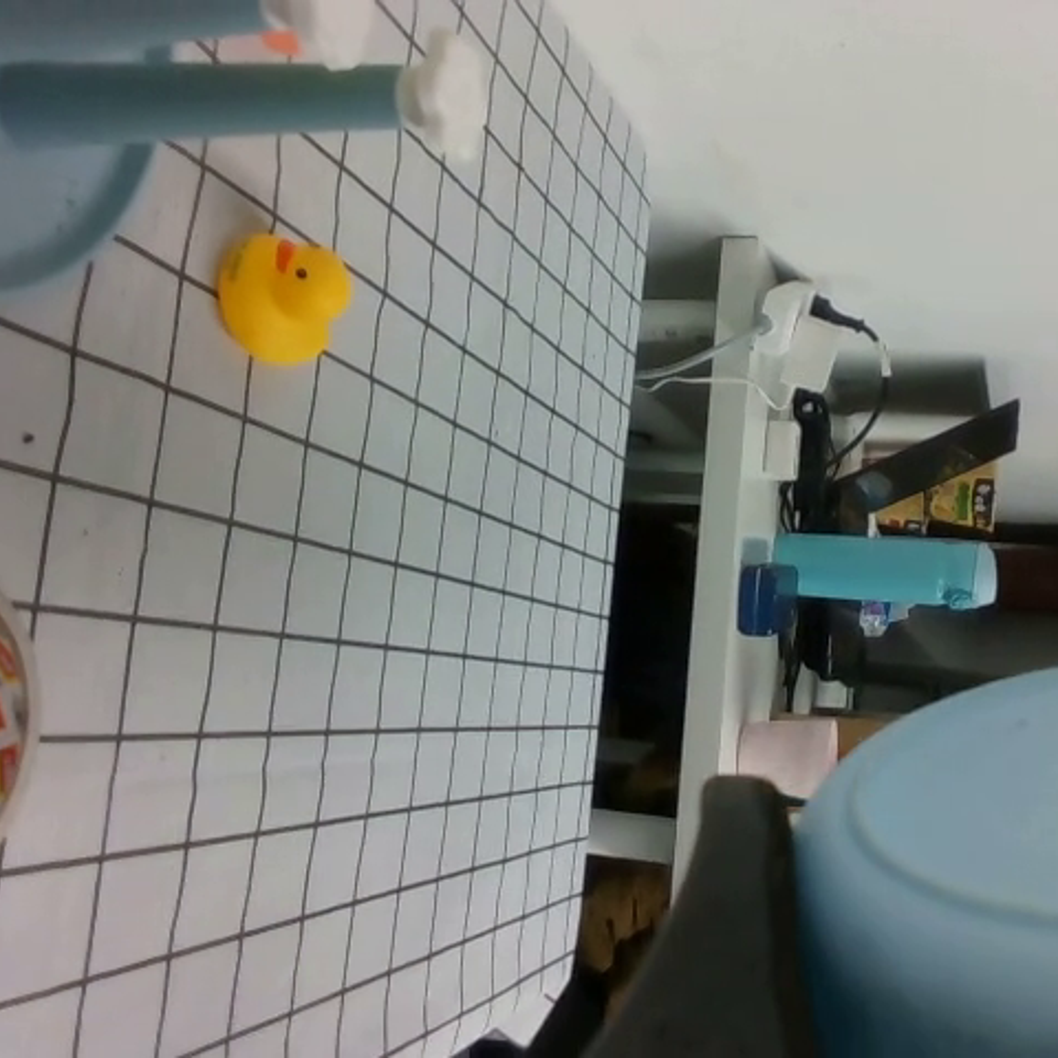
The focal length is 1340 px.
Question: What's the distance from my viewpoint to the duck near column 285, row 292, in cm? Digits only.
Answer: 46

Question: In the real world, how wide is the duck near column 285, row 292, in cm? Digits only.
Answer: 4

